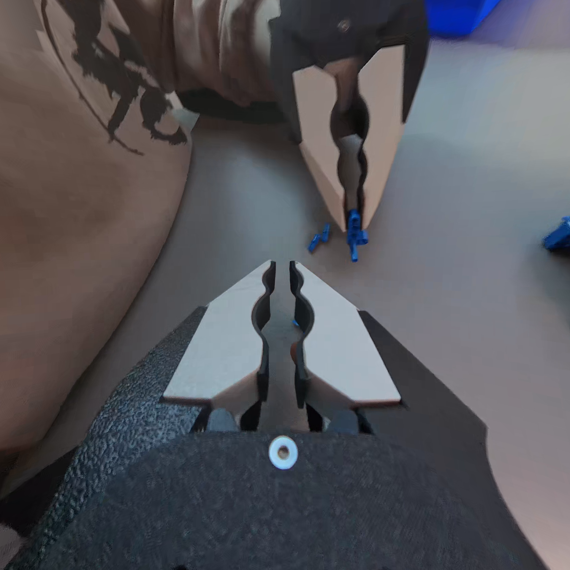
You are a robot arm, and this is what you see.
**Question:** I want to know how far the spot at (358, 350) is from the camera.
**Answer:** 3.0 in

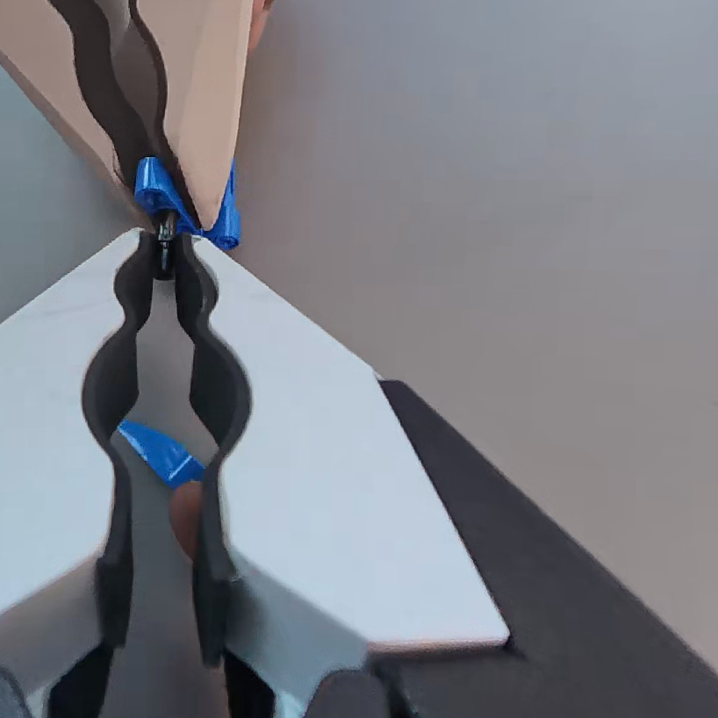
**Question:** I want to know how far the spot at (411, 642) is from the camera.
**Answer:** 2.7 in

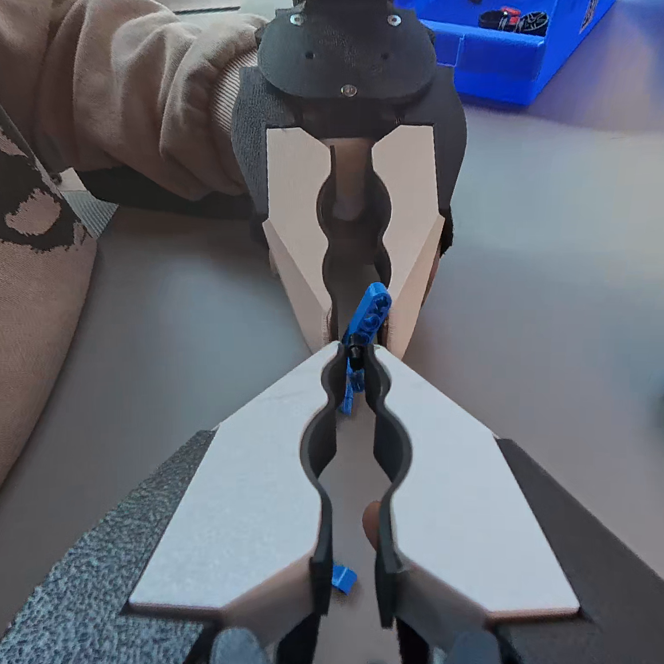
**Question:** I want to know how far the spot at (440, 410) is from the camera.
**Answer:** 3.9 in

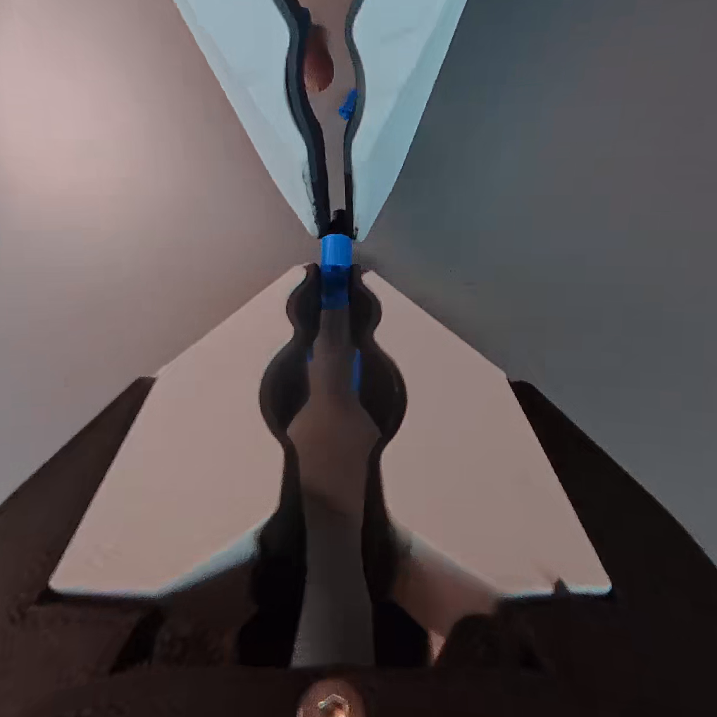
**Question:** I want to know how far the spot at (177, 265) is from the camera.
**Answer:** 6.8 in

